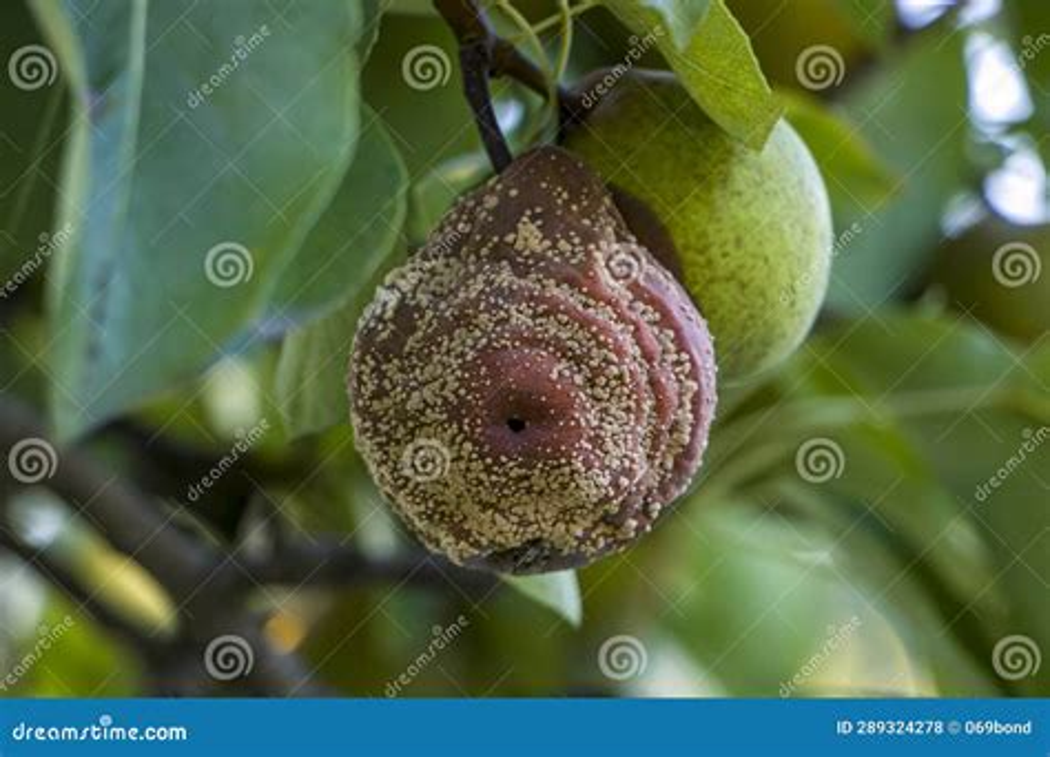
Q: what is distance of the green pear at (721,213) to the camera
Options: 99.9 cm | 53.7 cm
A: 53.7 cm
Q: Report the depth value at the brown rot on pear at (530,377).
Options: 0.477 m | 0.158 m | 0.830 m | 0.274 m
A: 0.477 m
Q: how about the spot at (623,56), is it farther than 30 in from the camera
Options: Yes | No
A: No
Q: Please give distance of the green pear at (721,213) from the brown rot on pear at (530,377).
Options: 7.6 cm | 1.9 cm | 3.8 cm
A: 7.6 cm
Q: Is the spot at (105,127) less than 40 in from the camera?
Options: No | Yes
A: Yes
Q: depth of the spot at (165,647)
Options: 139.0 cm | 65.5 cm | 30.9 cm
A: 65.5 cm
